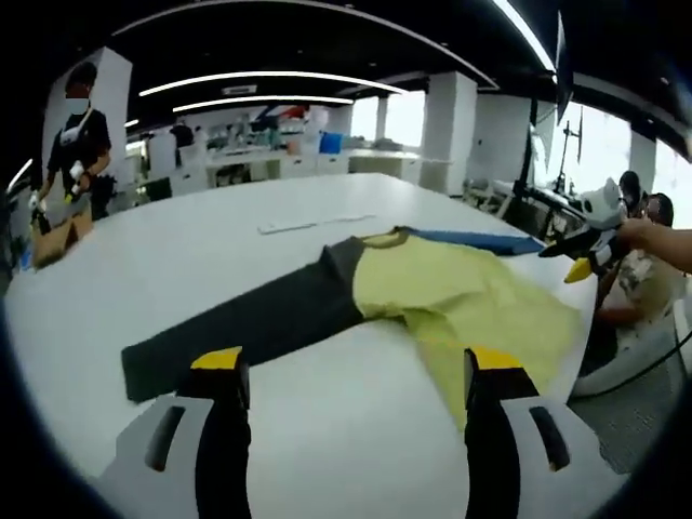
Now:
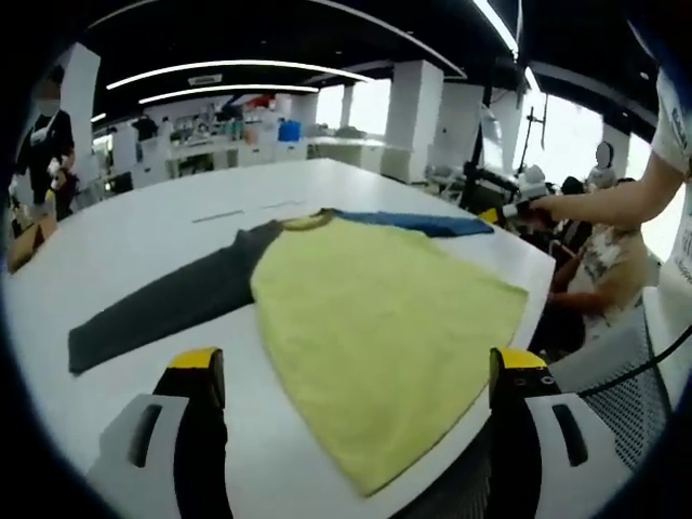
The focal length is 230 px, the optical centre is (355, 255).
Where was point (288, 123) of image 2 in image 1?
[329, 136]
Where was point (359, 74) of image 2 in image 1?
[393, 85]
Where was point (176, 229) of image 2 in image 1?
[245, 240]
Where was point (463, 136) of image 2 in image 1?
[498, 148]
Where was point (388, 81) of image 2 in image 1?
[422, 93]
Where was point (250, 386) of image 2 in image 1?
[379, 404]
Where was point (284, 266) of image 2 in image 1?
[381, 284]
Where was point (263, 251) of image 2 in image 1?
[354, 268]
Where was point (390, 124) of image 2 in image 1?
[426, 137]
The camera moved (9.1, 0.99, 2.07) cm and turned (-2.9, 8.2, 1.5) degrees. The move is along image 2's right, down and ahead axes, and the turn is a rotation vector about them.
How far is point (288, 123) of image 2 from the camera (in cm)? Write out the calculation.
Match in image 1: (329, 136)
Lens distortion: too large to triangulate
Depth ≈ 221.2 cm
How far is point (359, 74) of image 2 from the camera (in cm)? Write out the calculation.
Match in image 1: (393, 85)
Lens distortion: too large to triangulate
Depth ≈ 428.9 cm
